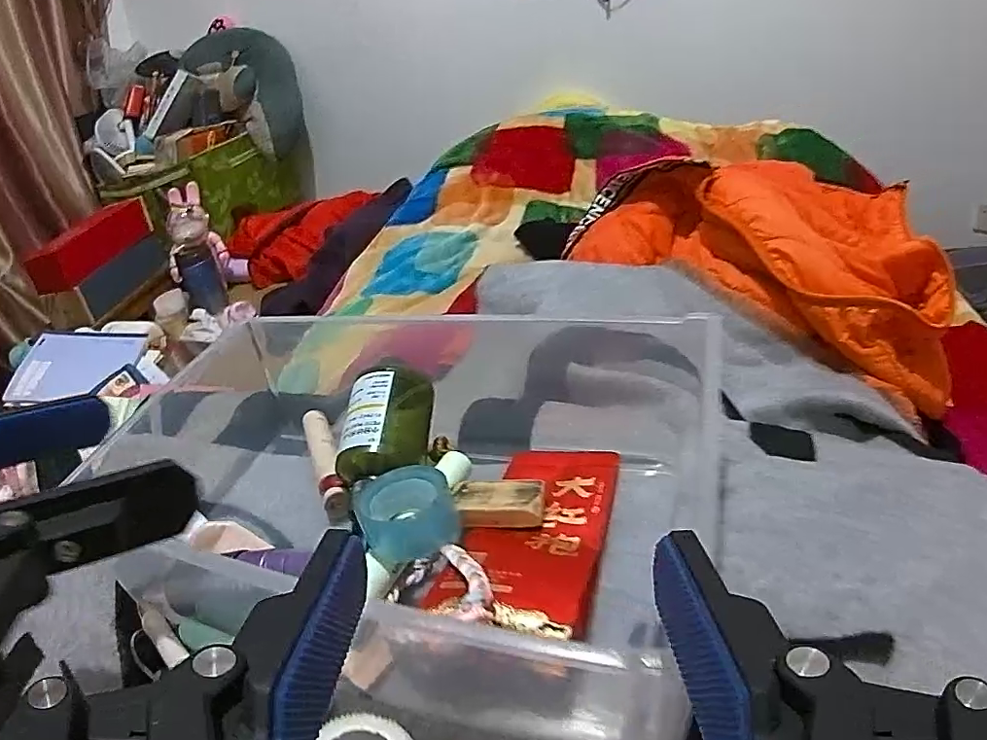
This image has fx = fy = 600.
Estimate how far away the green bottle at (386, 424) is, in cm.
28.2
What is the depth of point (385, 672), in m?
0.173
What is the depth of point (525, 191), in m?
0.811
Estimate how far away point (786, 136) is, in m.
0.801
